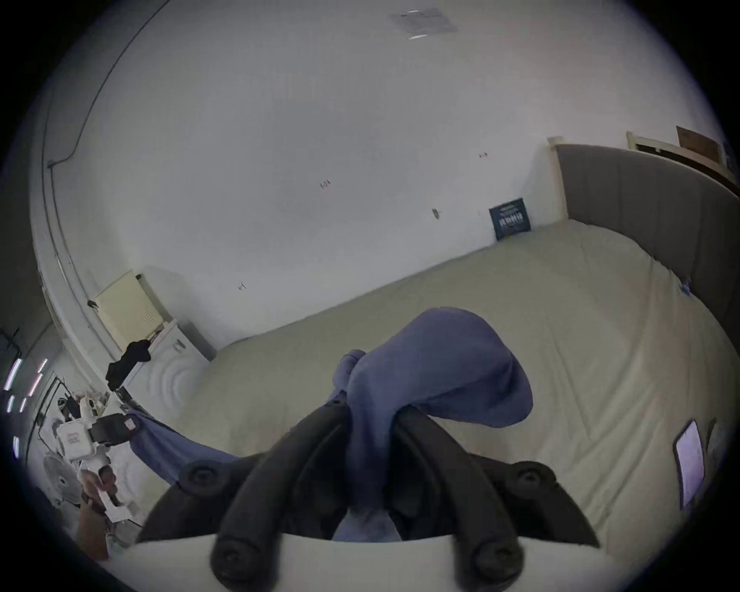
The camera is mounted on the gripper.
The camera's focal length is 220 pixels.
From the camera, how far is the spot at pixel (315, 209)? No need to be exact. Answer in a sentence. The z-distance from the camera to the spot at pixel (315, 209) is 80 cm.
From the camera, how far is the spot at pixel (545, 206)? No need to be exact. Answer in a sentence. In this image, the depth of the spot at pixel (545, 206) is roughly 71 cm.
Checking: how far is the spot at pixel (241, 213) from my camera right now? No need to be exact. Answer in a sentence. Along the camera's viewing axis, the spot at pixel (241, 213) is 81 cm out.
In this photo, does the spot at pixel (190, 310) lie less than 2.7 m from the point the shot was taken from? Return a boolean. True
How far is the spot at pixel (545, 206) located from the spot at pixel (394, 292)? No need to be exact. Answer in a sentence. Measured in 3D, the distance from the spot at pixel (545, 206) to the spot at pixel (394, 292) is 79 cm.
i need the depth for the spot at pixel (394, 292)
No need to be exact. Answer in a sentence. The depth of the spot at pixel (394, 292) is 81 cm.
